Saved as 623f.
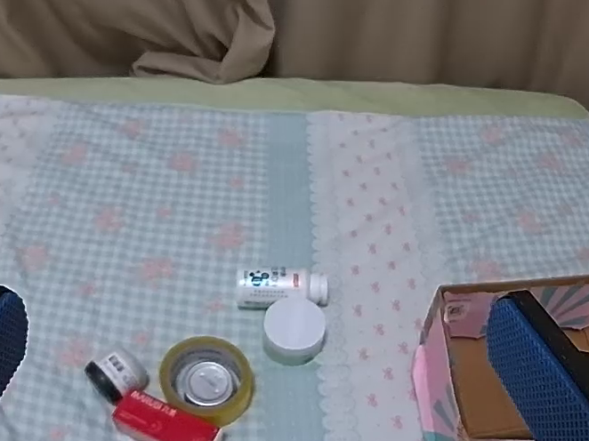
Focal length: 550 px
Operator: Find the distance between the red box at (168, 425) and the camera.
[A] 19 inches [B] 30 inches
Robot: [A]
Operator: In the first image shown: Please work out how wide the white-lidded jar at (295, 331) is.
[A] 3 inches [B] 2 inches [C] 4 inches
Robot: [A]
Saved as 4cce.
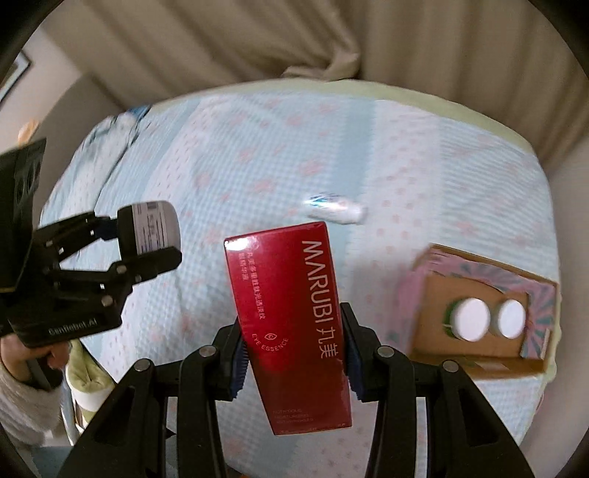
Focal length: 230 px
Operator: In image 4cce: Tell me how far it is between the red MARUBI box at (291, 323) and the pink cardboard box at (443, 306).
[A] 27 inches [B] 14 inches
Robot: [B]
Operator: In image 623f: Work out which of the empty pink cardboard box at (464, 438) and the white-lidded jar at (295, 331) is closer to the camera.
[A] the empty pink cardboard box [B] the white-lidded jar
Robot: [A]
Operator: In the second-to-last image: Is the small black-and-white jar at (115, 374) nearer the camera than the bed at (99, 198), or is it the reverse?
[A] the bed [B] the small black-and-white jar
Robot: [B]
